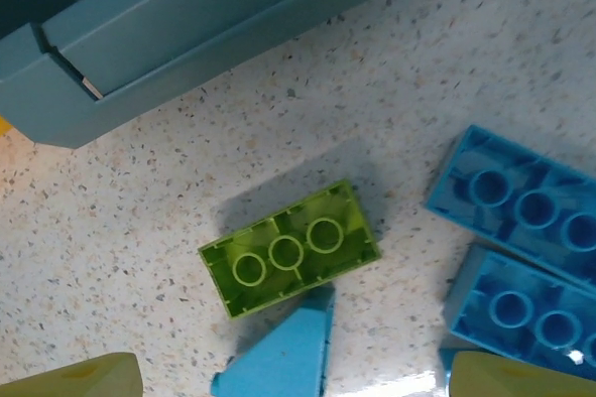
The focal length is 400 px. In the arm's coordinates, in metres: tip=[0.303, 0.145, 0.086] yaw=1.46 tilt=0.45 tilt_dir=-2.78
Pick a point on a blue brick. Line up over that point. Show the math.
Blue brick: pixel (525, 202)
Where the gripper would land: (322, 316)
Error right in the image ~ 0.068 m
Error up in the image ~ 0.039 m
Image right, in the arm's axes = (cos(yaw), sin(yaw)) = (cos(1.46), sin(1.46)) = (0.111, 0.994)
Image up, in the arm's axes = (-sin(yaw), cos(yaw)) = (-0.994, 0.111)
Move = error right * image right + error up * image up = 0.068 * (0.111, 0.994) + 0.039 * (-0.994, 0.111) = (-0.031, 0.072) m
Goal = tip + move = (0.303, 0.145) + (-0.031, 0.072) = (0.272, 0.217) m
Length of the move = sqrt((-0.031)**2 + 0.072**2) = 0.078 m
Lined up to begin with (within 0.02 m)? 0.078 >= 0.02, so no
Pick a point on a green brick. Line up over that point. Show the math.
Green brick: pixel (318, 239)
Where the gripper would land: (322, 316)
Error right in the image ~ -0.003 m
Error up in the image ~ 0.026 m
Image right, in the arm's axes = (cos(yaw), sin(yaw)) = (cos(1.46), sin(1.46)) = (0.111, 0.994)
Image up, in the arm's axes = (-sin(yaw), cos(yaw)) = (-0.994, 0.111)
Move = error right * image right + error up * image up = -0.003 * (0.111, 0.994) + 0.026 * (-0.994, 0.111) = (-0.026, 0.000) m
Goal = tip + move = (0.303, 0.145) + (-0.026, 0.000) = (0.277, 0.145) m
Length of the move = sqrt((-0.026)**2 + 0.000**2) = 0.026 m
Lined up to begin with (within 0.02 m)? 0.026 >= 0.02, so no
